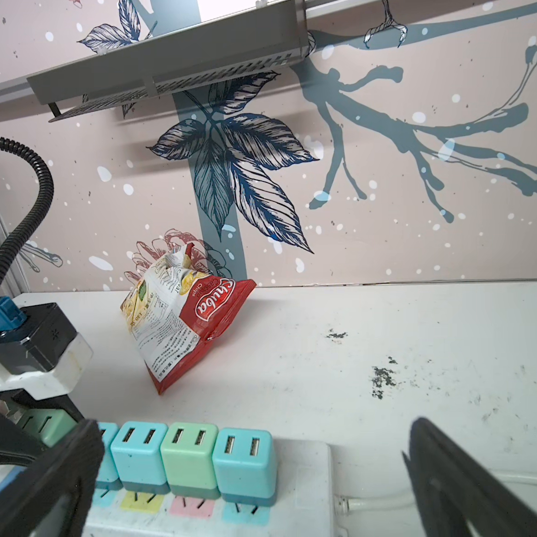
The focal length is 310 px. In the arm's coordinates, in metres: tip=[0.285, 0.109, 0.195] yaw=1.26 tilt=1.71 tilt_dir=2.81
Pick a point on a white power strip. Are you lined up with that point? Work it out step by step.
White power strip: at (302, 467)
Where the gripper would land if lowered straight down: below the image
Offset right in the image ≈ 0.019 m
Offset up in the image ≈ 0.107 m
Image right, in the arm's axes = (cos(yaw), sin(yaw)) = (cos(1.26), sin(1.26)) = (0.306, 0.952)
Image up, in the arm's axes = (-sin(yaw), cos(yaw)) = (-0.952, 0.306)
Move = offset right · image right + offset up · image up = 0.019 · (0.306, 0.952) + 0.107 · (-0.952, 0.306) = (-0.096, 0.051) m
Goal = tip + move = (0.285, 0.109) + (-0.096, 0.051) = (0.189, 0.160) m
Length of the move = √((-0.096)² + 0.051²) = 0.109 m
Lined up (within 0.02 m)? 0.109 ≥ 0.02, so no
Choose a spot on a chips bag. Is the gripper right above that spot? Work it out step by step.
Chips bag: at (187, 314)
Where the gripper would land if lowered straight down: below the image
Offset right in the image ≈ -0.107 m
Offset up in the image ≈ 0.316 m
Image right, in the arm's axes = (cos(yaw), sin(yaw)) = (cos(1.26), sin(1.26)) = (0.306, 0.952)
Image up, in the arm's axes = (-sin(yaw), cos(yaw)) = (-0.952, 0.306)
Move = offset right · image right + offset up · image up = -0.107 · (0.306, 0.952) + 0.316 · (-0.952, 0.306) = (-0.334, -0.005) m
Goal = tip + move = (0.285, 0.109) + (-0.334, -0.005) = (-0.049, 0.104) m
Length of the move = √((-0.334)² + (-0.005)²) = 0.334 m
Lined up (within 0.02 m)? 0.334 ≥ 0.02, so no
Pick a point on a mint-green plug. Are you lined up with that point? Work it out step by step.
Mint-green plug: at (44, 423)
Where the gripper would land if lowered straight down: below the image
Offset right in the image ≈ -0.180 m
Offset up in the image ≈ 0.124 m
Image right, in the arm's axes = (cos(yaw), sin(yaw)) = (cos(1.26), sin(1.26)) = (0.306, 0.952)
Image up, in the arm's axes = (-sin(yaw), cos(yaw)) = (-0.952, 0.306)
Move = offset right · image right + offset up · image up = -0.180 · (0.306, 0.952) + 0.124 · (-0.952, 0.306) = (-0.173, -0.133) m
Goal = tip + move = (0.285, 0.109) + (-0.173, -0.133) = (0.112, -0.024) m
Length of the move = √((-0.173)² + (-0.133)²) = 0.218 m
Lined up (within 0.02 m)? 0.218 ≥ 0.02, so no
